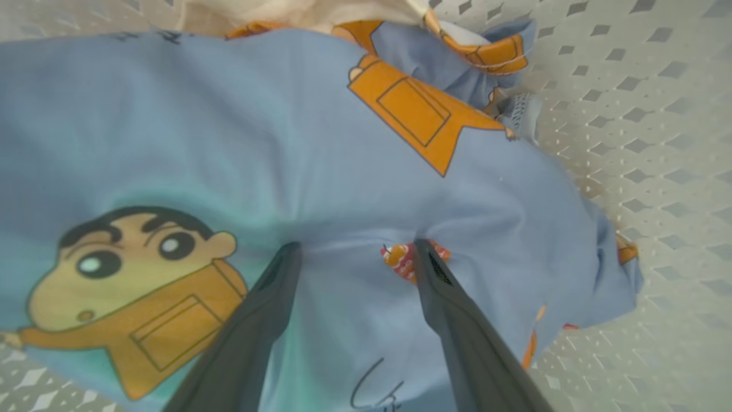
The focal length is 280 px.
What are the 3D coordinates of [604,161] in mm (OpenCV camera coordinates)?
(93, -15, 107)

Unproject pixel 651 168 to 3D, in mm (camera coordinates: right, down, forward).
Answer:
(99, -11, 94)

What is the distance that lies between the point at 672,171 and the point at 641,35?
4.5 centimetres

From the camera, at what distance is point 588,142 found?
4.30 inches

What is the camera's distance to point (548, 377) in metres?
0.193

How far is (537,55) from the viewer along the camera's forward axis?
0.103 m

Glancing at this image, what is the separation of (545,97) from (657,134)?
39mm

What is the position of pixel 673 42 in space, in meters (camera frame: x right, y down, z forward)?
(0.086, -0.044, 0.073)

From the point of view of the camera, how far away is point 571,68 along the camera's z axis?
98 millimetres

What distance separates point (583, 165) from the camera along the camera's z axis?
116 millimetres

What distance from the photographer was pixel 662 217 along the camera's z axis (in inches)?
3.72

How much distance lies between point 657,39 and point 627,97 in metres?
0.020

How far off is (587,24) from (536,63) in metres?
0.023

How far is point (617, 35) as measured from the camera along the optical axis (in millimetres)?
81

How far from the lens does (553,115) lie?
116 millimetres

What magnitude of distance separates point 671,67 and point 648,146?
0.027 metres

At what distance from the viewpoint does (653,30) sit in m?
0.074

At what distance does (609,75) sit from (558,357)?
0.614 ft
